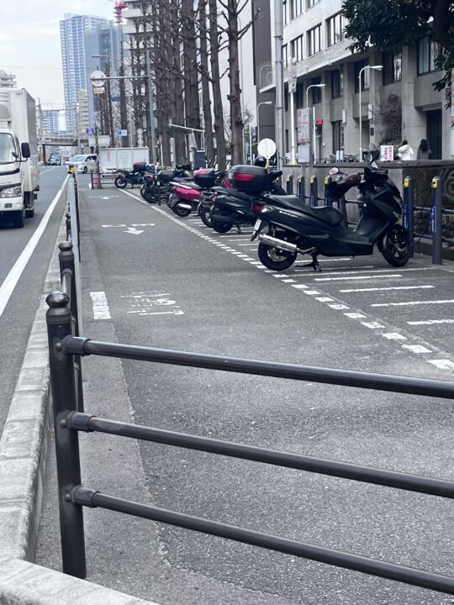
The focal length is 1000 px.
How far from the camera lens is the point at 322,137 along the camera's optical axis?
68375 millimetres

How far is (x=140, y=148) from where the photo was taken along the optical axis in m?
67.4

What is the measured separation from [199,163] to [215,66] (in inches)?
282

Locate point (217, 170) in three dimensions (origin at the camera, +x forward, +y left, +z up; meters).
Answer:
(25.42, 0.25, 3.33)

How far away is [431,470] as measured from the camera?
16.5 ft

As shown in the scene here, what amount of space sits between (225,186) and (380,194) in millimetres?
9107

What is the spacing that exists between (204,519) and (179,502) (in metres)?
1.42

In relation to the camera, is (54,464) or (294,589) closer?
(294,589)

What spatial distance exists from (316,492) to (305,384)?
2.31 meters

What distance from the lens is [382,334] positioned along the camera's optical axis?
888 centimetres

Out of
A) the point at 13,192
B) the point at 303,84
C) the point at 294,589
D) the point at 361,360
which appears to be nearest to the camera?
the point at 294,589

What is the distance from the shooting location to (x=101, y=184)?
5981cm

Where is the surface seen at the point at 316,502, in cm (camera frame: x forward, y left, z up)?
(455, -41, -91)

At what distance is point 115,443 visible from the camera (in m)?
5.61

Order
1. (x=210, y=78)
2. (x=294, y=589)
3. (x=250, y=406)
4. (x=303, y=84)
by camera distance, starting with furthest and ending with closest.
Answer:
(x=303, y=84), (x=210, y=78), (x=250, y=406), (x=294, y=589)

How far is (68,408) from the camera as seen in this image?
135 inches

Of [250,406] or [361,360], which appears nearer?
[250,406]

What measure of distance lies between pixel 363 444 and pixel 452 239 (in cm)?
935

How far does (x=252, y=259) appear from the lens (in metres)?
16.0

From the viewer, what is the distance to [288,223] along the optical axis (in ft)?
43.5

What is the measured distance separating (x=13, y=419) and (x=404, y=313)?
5.58 meters

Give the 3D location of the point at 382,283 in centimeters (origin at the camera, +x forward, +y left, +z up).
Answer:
(1246, -193, 23)
